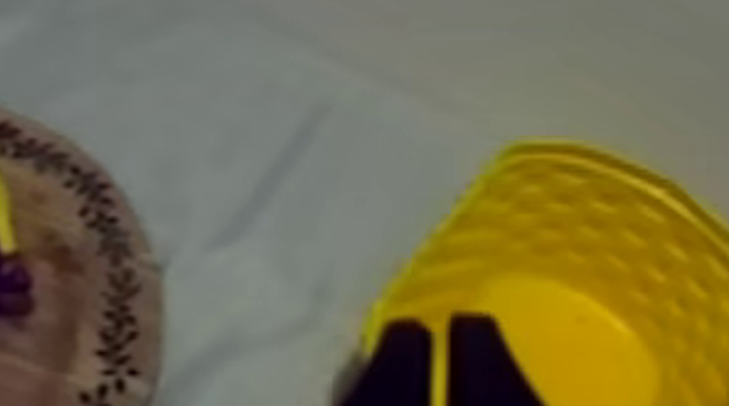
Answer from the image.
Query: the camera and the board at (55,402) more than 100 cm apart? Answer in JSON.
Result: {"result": false}
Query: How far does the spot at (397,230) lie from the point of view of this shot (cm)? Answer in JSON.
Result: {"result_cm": 59.5}
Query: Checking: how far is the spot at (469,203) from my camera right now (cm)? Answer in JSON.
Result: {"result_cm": 48.7}
